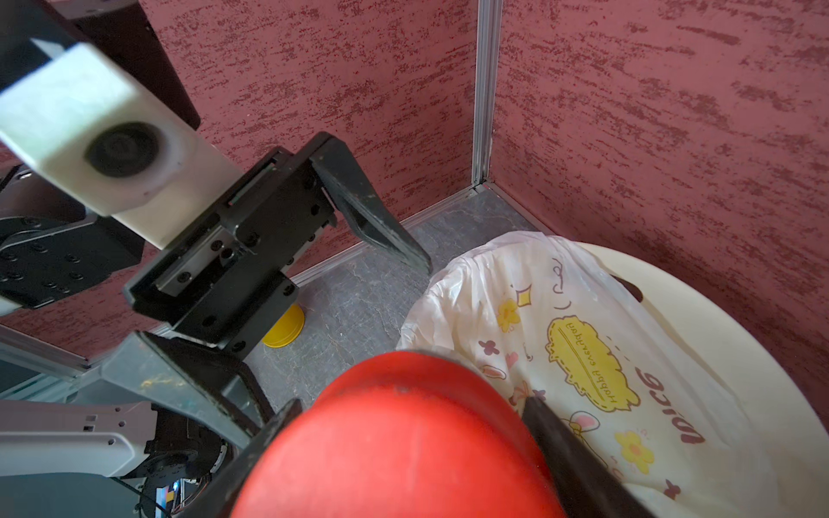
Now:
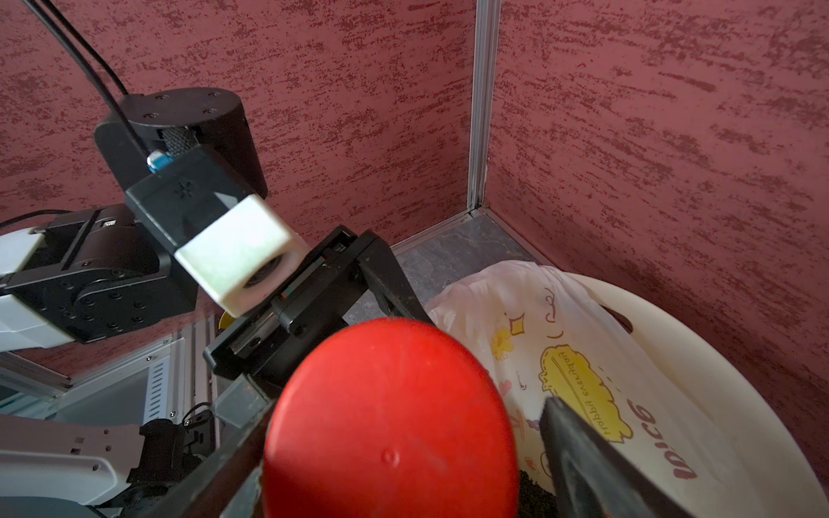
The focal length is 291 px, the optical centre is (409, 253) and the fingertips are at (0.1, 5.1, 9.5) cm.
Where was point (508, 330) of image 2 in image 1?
[515, 301]
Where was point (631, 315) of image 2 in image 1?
[641, 284]
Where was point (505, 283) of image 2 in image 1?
[511, 254]
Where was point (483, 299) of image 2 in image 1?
[489, 271]
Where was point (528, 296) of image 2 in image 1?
[535, 267]
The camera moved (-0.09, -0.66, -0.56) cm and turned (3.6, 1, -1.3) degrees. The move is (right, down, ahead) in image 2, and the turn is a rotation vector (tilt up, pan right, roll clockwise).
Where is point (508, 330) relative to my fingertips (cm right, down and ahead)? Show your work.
Same point in image 1: (515, 301)
Lens distortion: small
Corrected for the turn = (515, 301) rotated by (-3.6, -1, 1.3) degrees = (509, 322)
Parallax in y = 322 − 330 = -8 px, too small to triangulate
Depth ≈ 29.2 cm
Right of the camera ≈ 10.0 cm
Down from the camera ≈ 7.2 cm
Offset = (right, down, depth) − fingertips = (10.0, 7.2, 29.2) − (0.1, 5.1, 9.5) = (9.9, 2.1, 19.7) cm
Between the fingers? no
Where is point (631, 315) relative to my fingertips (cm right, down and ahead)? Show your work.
Same point in image 1: (641, 284)
Lens distortion: small
Corrected for the turn = (641, 284) rotated by (-3.6, -1, 1.3) degrees = (634, 307)
Parallax in y = 307 − 315 = -8 px, too small to triangulate
Depth ≈ 25.4 cm
Right of the camera ≈ 19.4 cm
Down from the camera ≈ 5.1 cm
Offset = (right, down, depth) − fingertips = (19.4, 5.1, 25.4) − (0.1, 5.1, 9.5) = (19.3, 0.0, 15.9) cm
Between the fingers? no
